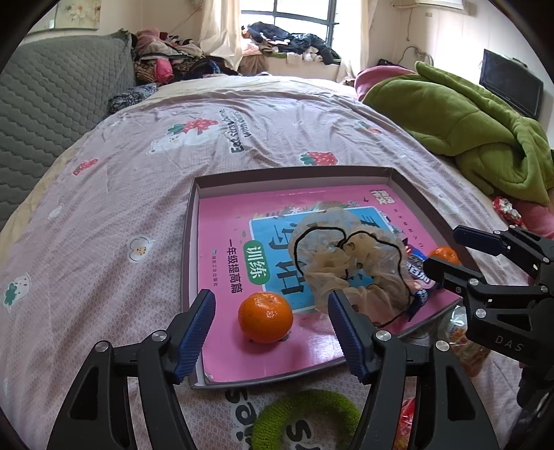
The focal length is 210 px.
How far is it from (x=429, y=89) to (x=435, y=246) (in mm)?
601

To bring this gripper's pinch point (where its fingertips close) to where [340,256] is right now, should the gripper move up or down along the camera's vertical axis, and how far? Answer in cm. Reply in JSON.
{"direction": "up", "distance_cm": 2.1}

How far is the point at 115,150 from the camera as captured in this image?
345 mm

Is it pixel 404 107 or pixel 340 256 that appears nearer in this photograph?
pixel 340 256

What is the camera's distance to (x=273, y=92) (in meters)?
0.629

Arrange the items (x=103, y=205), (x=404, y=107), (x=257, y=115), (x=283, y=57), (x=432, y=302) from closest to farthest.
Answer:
(x=432, y=302), (x=103, y=205), (x=257, y=115), (x=404, y=107), (x=283, y=57)

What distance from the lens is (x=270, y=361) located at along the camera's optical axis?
0.137 metres

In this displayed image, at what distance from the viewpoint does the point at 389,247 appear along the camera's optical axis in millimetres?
151

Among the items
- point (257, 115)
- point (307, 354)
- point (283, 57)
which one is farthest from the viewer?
point (283, 57)

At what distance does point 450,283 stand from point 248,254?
176 mm

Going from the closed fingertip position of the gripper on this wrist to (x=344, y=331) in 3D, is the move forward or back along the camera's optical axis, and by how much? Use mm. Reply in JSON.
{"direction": "back", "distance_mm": 44}

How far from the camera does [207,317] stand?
0.335ft

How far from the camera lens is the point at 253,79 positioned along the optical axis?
104.1cm

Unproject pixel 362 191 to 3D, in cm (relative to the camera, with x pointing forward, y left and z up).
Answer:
(28.5, -12.8, 6.6)

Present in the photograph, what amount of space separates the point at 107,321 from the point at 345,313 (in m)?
0.192

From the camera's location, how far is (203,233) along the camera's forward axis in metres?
0.218

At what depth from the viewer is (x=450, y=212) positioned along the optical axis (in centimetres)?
27.2

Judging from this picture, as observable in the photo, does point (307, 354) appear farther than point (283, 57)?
No

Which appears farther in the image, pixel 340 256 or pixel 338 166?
pixel 338 166

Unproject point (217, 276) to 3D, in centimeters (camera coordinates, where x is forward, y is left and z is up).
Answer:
(18.5, 5.0, -3.5)

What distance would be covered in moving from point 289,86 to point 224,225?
1040mm

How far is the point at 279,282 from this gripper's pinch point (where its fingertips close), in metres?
0.054

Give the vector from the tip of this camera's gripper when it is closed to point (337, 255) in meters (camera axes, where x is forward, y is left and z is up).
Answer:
(0.024, -0.048, 0.021)

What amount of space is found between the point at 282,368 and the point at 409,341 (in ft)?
0.377

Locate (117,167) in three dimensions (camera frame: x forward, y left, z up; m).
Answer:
(0.301, 0.286, 0.130)

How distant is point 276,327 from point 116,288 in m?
0.153

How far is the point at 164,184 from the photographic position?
27.0 cm
